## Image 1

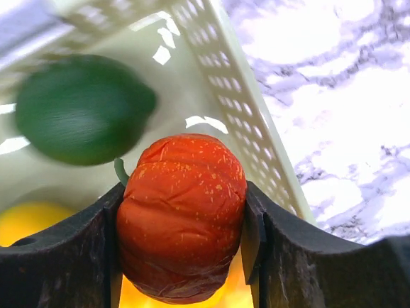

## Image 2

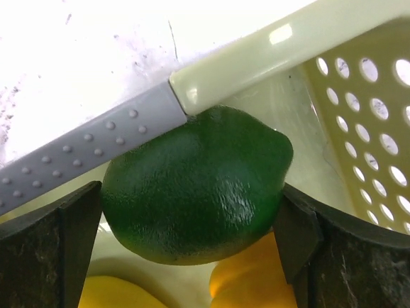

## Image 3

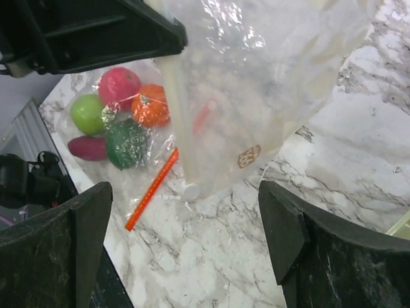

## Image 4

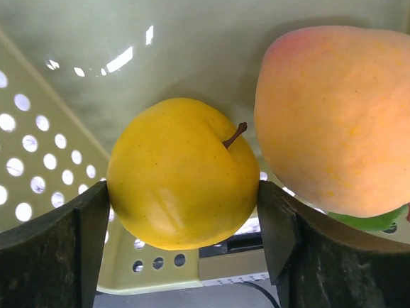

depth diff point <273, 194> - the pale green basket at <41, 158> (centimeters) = -2.4
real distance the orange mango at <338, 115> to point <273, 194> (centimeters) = 4.0
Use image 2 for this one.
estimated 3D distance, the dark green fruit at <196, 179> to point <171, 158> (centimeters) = 1.2
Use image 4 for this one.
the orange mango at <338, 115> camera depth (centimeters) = 10.6
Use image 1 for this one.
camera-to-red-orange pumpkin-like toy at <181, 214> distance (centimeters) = 10.1
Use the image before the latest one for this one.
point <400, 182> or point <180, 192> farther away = point <180, 192>
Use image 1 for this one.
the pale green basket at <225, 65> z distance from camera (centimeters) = 16.1
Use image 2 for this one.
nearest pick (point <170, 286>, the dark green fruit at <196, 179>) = dark green fruit at <196, 179>
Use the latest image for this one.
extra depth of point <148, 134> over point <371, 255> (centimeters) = 7.0
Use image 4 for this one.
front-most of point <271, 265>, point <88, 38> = point <271, 265>
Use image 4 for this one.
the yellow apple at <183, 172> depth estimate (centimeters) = 11.5
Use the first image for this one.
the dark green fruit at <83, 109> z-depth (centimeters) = 15.5
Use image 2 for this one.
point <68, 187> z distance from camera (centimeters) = 15.9
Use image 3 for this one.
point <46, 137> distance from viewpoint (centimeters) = 65.2
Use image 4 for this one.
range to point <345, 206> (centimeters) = 11.9
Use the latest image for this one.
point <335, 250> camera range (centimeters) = 6.5
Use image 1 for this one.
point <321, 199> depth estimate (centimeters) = 27.0
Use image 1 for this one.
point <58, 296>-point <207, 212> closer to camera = point <58, 296>
